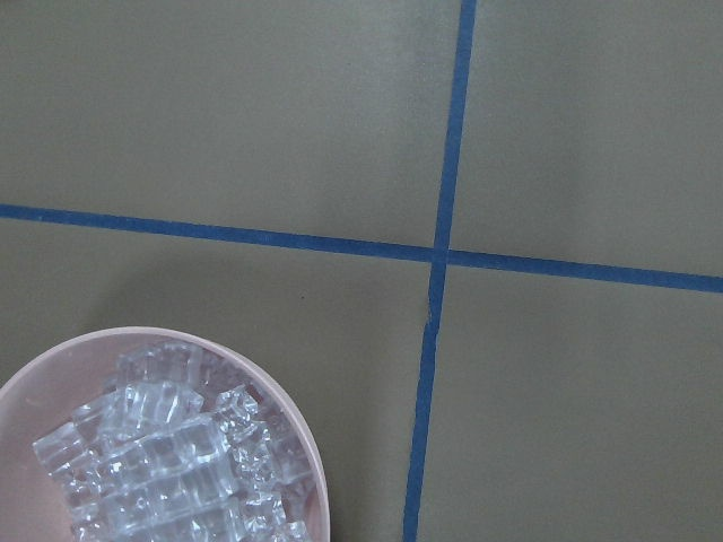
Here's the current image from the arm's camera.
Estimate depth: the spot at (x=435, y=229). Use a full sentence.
In camera coordinates, the spot at (x=435, y=229) has a depth of 35.2 cm.
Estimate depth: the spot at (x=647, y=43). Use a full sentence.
In camera coordinates, the spot at (x=647, y=43) has a depth of 34.4 cm.
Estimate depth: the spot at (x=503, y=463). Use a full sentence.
In camera coordinates, the spot at (x=503, y=463) has a depth of 34.1 cm.
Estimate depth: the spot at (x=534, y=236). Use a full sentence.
In camera coordinates, the spot at (x=534, y=236) has a depth of 34.6 cm.
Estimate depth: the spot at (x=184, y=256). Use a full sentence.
In camera coordinates, the spot at (x=184, y=256) has a depth of 37.0 cm.
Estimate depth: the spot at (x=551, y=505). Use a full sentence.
In camera coordinates, the spot at (x=551, y=505) has a depth of 33.7 cm.
